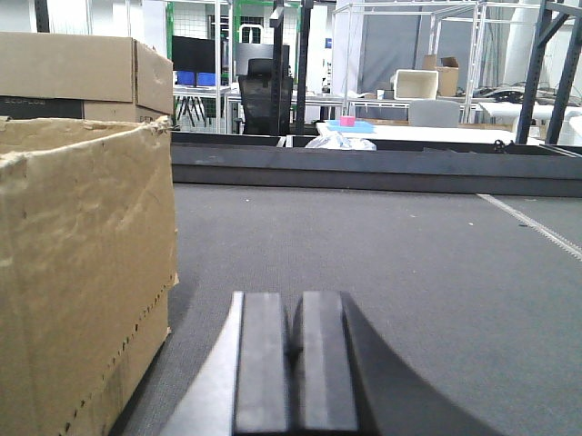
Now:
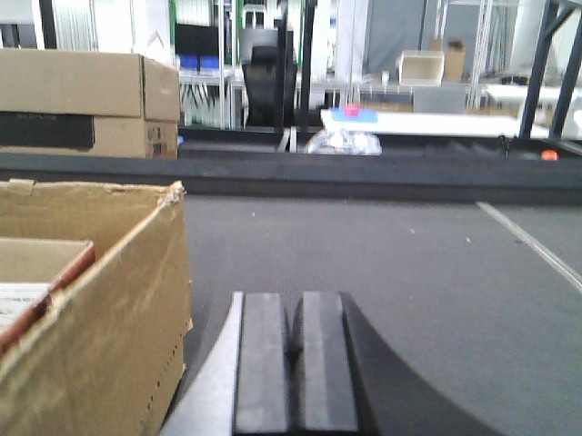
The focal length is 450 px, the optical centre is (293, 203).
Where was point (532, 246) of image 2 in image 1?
[537, 229]
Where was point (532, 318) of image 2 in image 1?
[543, 289]
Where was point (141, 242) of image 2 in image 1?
[118, 151]
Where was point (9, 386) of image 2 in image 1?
out of view
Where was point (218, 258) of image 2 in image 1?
[209, 234]
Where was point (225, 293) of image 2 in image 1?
[217, 268]
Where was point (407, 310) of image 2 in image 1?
[410, 280]
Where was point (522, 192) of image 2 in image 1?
[524, 183]
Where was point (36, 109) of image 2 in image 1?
[25, 92]
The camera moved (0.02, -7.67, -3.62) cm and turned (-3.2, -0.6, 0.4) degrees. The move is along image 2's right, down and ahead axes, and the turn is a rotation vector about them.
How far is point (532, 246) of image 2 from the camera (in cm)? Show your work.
Same point in image 1: (537, 229)
Lens distortion: small
With the camera's turn undone = (537, 229) rotated by (3.2, 0.6, -0.4) degrees = (543, 202)
Disparity in y = 202 − 246 = -44 px
Pixels from centre = 202 − 203 = -1 px
Depth = (focal length × move down − pixels from centre × move ahead) / disparity = (450 × (-7.67) − (-1) × (-3.62)) / (-44) = (-3451.5 − 3.62) / (-44) = -3455.12 / (-44) = 78.5 cm
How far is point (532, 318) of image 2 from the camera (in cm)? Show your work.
Same point in image 1: (543, 289)
Lens distortion: small
With the camera's turn undone = (543, 289) rotated by (3.2, 0.6, -0.4) degrees = (547, 262)
Disparity in y = 262 − 318 = -56 px
Pixels from centre = 262 − 203 = 59 px
Depth = (focal length × move down − pixels from centre × move ahead) / disparity = (450 × (-7.67) − 59 × (-3.62)) / (-56) = (-3451.5 − (-213.58)) / (-56) = -3237.92 / (-56) = 57.8 cm
